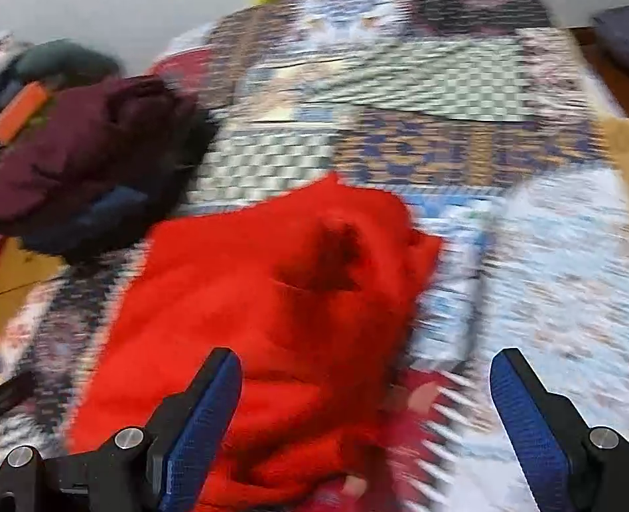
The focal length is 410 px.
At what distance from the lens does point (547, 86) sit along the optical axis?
417mm

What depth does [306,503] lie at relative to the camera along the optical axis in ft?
0.573

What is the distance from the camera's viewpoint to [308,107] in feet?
1.519

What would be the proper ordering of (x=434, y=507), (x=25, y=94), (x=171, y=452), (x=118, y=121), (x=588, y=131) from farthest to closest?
1. (x=25, y=94)
2. (x=118, y=121)
3. (x=588, y=131)
4. (x=434, y=507)
5. (x=171, y=452)

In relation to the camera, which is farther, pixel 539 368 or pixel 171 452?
pixel 539 368

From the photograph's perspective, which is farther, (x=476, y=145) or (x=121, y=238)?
(x=121, y=238)

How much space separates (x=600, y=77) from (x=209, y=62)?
124.3cm

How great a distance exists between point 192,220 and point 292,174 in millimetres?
113

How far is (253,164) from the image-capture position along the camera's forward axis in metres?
0.445

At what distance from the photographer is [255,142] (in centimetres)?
46.4

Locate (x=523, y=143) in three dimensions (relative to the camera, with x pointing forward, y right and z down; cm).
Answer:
(37.4, 21.5, -11.9)

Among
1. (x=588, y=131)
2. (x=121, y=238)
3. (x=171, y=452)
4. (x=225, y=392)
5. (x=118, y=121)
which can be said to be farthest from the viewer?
(x=121, y=238)

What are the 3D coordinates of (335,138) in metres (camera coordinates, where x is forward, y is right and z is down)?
(0.431, 0.021, -0.127)

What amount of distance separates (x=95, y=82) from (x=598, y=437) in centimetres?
201.1

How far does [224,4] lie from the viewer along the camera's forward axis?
1.336m

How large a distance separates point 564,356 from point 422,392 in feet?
0.250

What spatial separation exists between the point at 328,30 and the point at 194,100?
0.845 feet

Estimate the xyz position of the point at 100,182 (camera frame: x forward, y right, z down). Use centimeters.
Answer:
(40.6, -24.0, -8.0)

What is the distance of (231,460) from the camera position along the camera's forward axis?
0.176m

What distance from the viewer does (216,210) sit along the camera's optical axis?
433 mm

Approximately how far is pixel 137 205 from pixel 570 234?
0.420 metres

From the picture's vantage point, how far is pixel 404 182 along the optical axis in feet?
1.262
